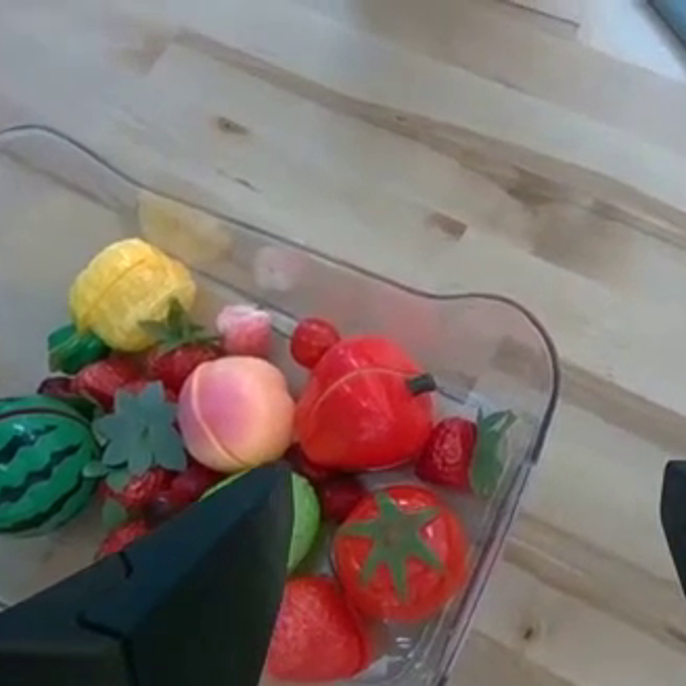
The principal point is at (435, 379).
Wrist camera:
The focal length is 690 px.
> Report the 3D vector pointing from the gripper's fingertips to the striped melon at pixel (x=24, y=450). Axes: x forward, y left, z up. Units: cm.
(17.4, 18.1, -1.3)
